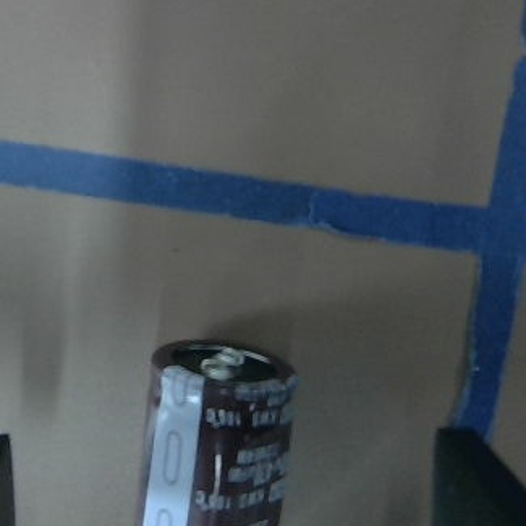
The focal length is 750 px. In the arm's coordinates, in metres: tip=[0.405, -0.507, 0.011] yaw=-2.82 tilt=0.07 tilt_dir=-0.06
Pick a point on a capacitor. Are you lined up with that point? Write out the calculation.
Capacitor: at (220, 468)
Spot straight below the gripper: (217, 454)
Gap right in the image ≈ 0.000 m
Gap up in the image ≈ 0.006 m
Image right, in the arm's axes = (cos(yaw), sin(yaw)) = (cos(-2.82), sin(-2.82)) = (-0.949, -0.316)
Image up, in the arm's axes = (-sin(yaw), cos(yaw)) = (0.316, -0.949)
Move = gap right × image right + gap up × image up = 0.000 × (-0.949, -0.316) + 0.006 × (0.316, -0.949) = (0.002, -0.006) m
Goal = tip + move = (0.405, -0.507) + (0.002, -0.006) = (0.407, -0.513) m
Distance to move = √(0.002² + (-0.006)²) = 0.006 m
Lined up (within 0.02 m)? 0.006 < 0.02, so yes
